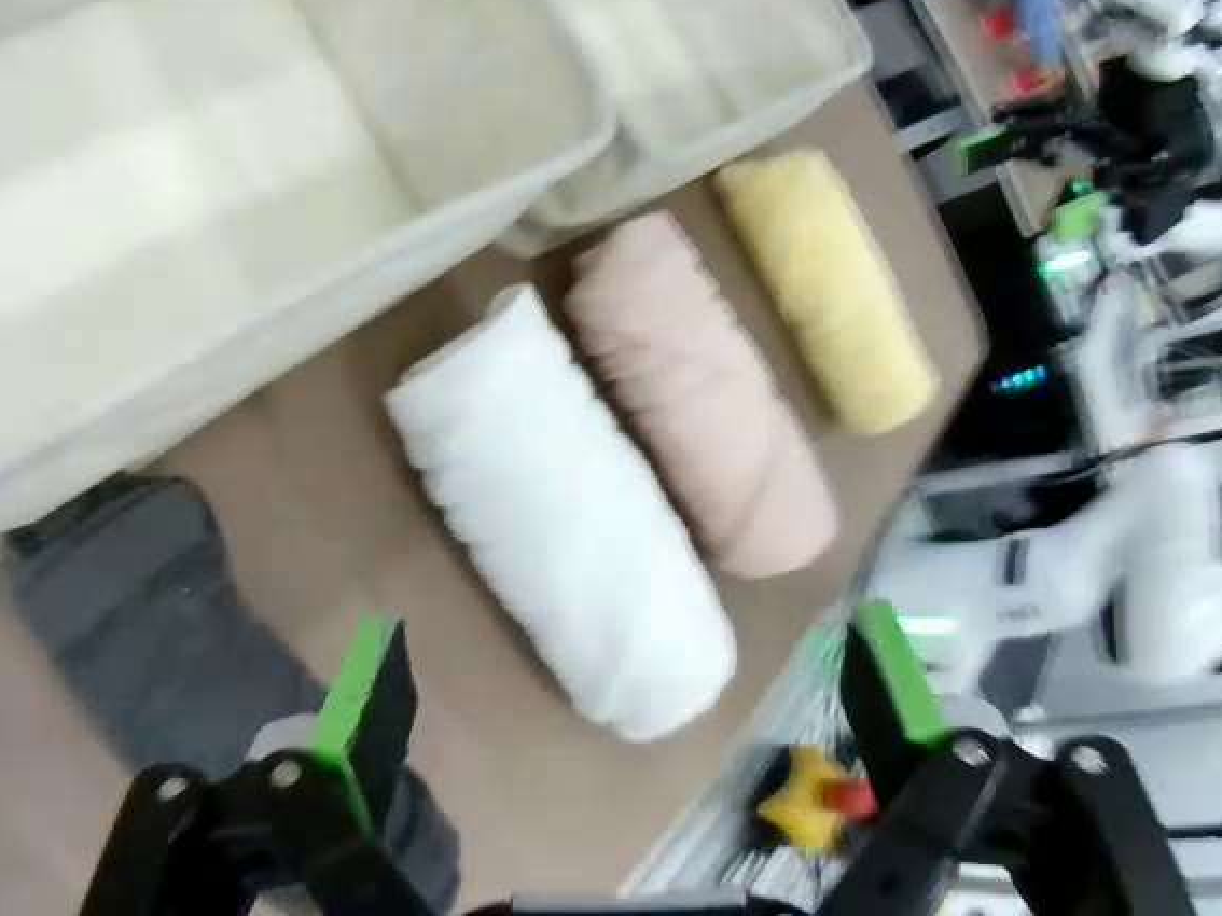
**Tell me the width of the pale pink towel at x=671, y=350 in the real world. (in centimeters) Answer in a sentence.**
The real-world width of the pale pink towel at x=671, y=350 is close to 7.9 centimeters.

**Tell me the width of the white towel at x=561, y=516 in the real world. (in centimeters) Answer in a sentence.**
The real-world width of the white towel at x=561, y=516 is close to 8.8 centimeters.

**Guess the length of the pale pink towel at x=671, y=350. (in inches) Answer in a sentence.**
The actual length of the pale pink towel at x=671, y=350 is close to 8.4 inches.

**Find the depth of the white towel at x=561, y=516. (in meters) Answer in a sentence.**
In this image, the depth of the white towel at x=561, y=516 is roughly 0.326 meters.

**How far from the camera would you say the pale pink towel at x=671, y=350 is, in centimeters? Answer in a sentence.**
The camera is separated from the pale pink towel at x=671, y=350 by 40.7 centimeters.

